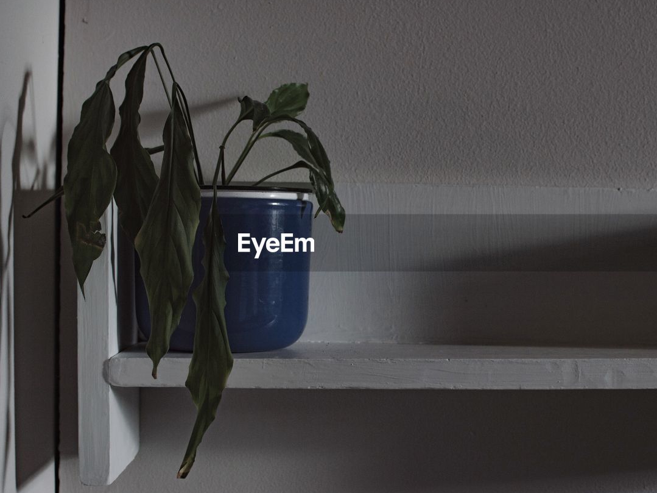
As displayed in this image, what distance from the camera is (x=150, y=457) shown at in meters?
0.75

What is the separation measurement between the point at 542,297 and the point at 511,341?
0.06 meters

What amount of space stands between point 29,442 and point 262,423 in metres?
0.25

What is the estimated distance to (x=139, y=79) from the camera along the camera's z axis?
0.56 meters

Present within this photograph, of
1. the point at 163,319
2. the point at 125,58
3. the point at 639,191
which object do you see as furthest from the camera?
the point at 639,191

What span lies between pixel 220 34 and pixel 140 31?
0.31ft

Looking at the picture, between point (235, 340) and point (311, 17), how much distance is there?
0.41m

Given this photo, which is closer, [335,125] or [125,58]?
[125,58]

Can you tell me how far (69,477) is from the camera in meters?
0.75

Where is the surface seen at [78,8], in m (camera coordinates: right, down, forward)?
(-0.30, -0.29, 0.75)

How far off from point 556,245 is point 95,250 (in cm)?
51

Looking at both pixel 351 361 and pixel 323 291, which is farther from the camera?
pixel 323 291

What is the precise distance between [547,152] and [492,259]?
151mm

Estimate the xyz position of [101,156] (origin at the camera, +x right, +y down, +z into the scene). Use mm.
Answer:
(-190, -76, 523)

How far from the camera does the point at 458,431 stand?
0.75 meters

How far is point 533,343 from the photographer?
724mm

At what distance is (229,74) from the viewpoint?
0.75 m

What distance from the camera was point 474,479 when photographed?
0.76 metres

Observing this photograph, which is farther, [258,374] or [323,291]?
[323,291]

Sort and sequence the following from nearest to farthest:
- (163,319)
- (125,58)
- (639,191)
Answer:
(163,319)
(125,58)
(639,191)

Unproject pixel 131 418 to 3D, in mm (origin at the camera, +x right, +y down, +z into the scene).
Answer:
(-217, 190, 687)

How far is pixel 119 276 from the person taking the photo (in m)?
0.62

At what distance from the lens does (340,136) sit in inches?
29.6
